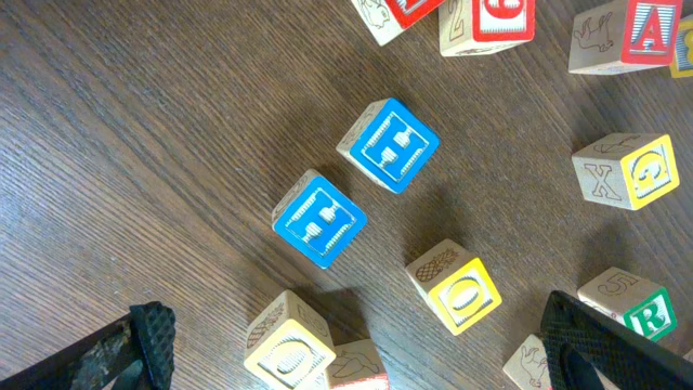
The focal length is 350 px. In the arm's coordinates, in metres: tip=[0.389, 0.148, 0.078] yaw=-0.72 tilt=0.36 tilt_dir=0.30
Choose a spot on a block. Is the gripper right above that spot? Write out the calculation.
Block: at (388, 145)
Spot straight below the gripper: (319, 254)
Offset right in the picture ≈ 0.030 m
Offset up in the picture ≈ 0.046 m
Picture right, in the arm's axes = (cos(yaw), sin(yaw)) = (cos(-0.72), sin(-0.72)) = (0.752, -0.659)
Picture up, in the arm's axes = (-sin(yaw), cos(yaw)) = (0.659, 0.752)
Move = offset right * picture right + offset up * picture up = 0.030 * (0.752, -0.659) + 0.046 * (0.659, 0.752) = (0.053, 0.015) m
Goal = tip + move = (0.389, 0.148) + (0.053, 0.015) = (0.442, 0.163) m
Distance to move = sqrt(0.053^2 + 0.015^2) = 0.055 m
Lined up (within 0.02 m)? 0.055 >= 0.02, so no
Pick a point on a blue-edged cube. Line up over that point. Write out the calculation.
Blue-edged cube: at (318, 220)
Spot straight below the gripper: (319, 254)
Offset right in the picture ≈ 0.000 m
Offset up in the picture ≈ 0.015 m
Picture right, in the arm's axes = (cos(yaw), sin(yaw)) = (cos(-0.72), sin(-0.72)) = (0.752, -0.659)
Picture up, in the arm's axes = (-sin(yaw), cos(yaw)) = (0.659, 0.752)
Move = offset right * picture right + offset up * picture up = 0.000 * (0.752, -0.659) + 0.015 * (0.659, 0.752) = (0.010, 0.011) m
Goal = tip + move = (0.389, 0.148) + (0.010, 0.011) = (0.399, 0.159) m
Distance to move = sqrt(0.010^2 + 0.011^2) = 0.015 m
Lined up before moving (within 0.02 m)? 0.015 < 0.02, so yes
